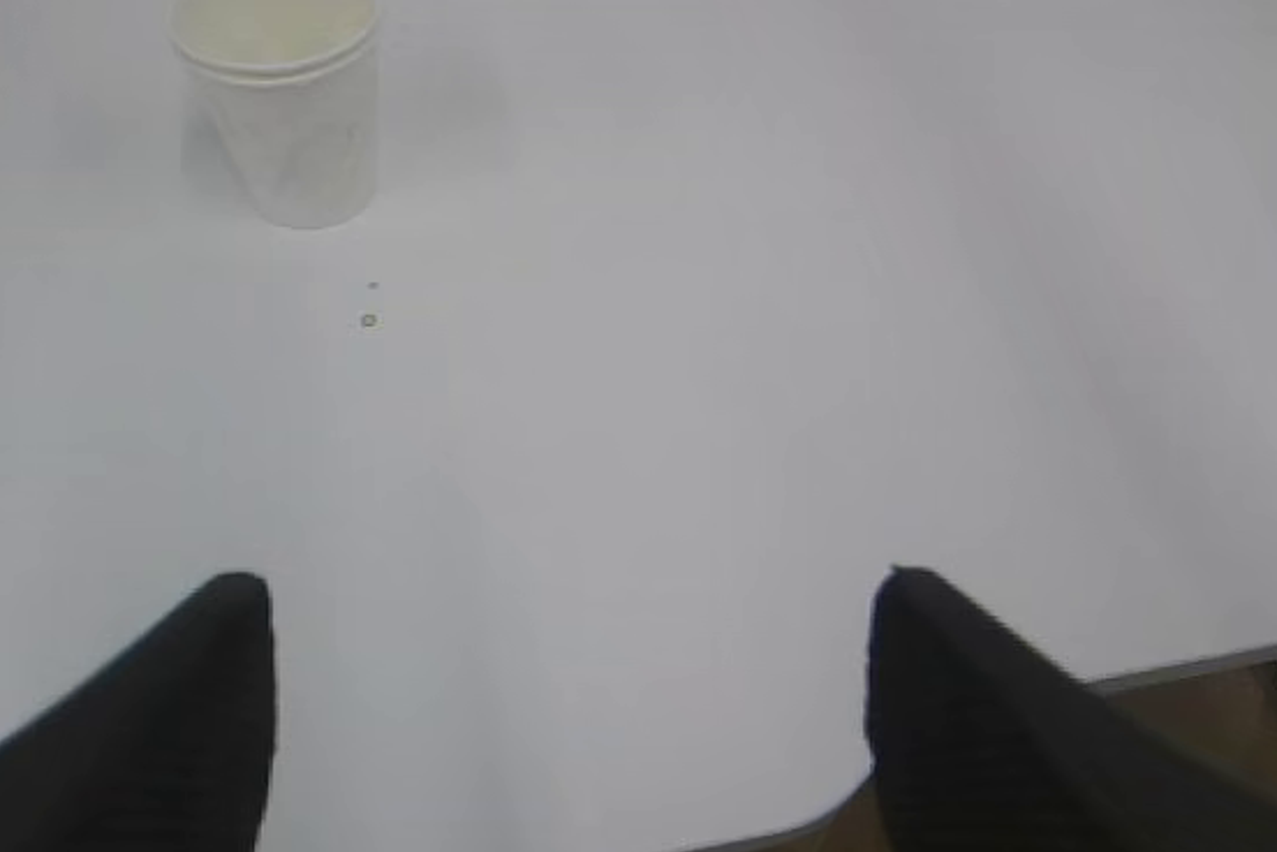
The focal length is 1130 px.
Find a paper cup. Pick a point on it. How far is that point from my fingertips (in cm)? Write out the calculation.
Where the fingertips would meet: pixel (573, 656), depth ≈ 12.0 cm
Paper cup: pixel (278, 91), depth ≈ 40.4 cm
Ahead = object depth − fingertip depth = 40.4 − 12.0 = 28.4 cm
Right of the fingertips ≈ -9.9 cm
Down from the fingertips ≈ -12.5 cm
Distance = √(ahead² + right² + down²) = √(28.4² + (-9.9)² + (-12.5)²) = 32.6 cm
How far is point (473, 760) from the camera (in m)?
0.34
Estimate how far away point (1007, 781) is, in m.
0.09
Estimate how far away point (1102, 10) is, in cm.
55.5
